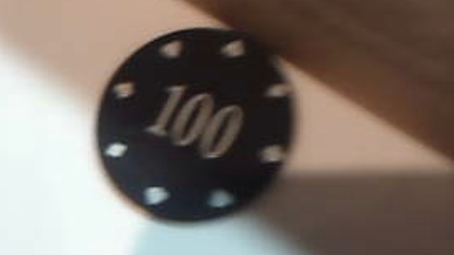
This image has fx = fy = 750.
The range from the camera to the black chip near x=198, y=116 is 6 in.
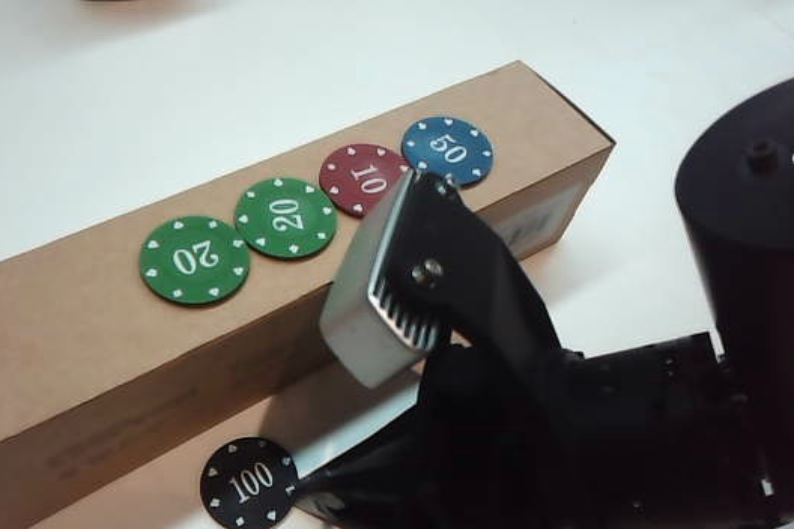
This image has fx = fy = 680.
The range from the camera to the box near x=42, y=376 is 8 in.
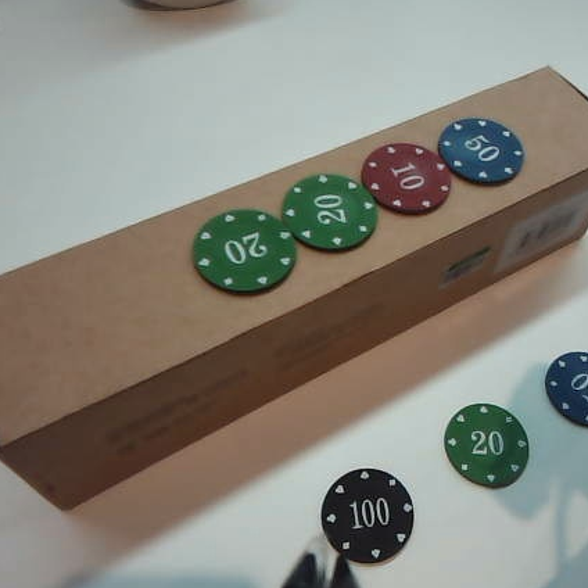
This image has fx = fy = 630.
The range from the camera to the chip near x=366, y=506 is 10 in.
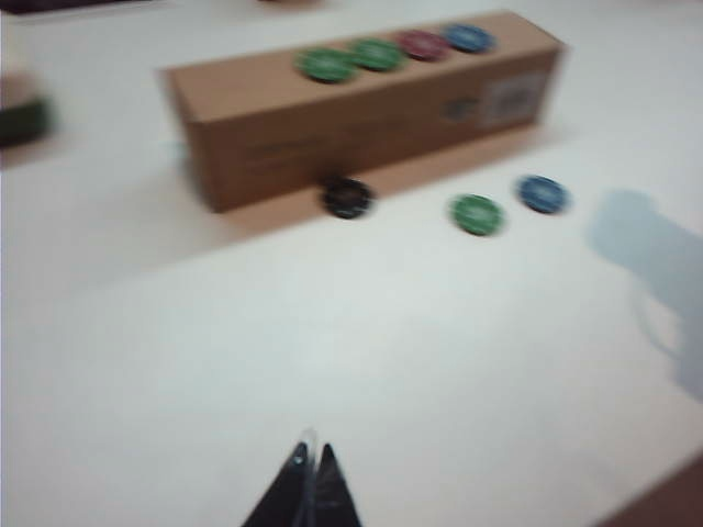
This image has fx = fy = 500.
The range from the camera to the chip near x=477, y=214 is 14 in.
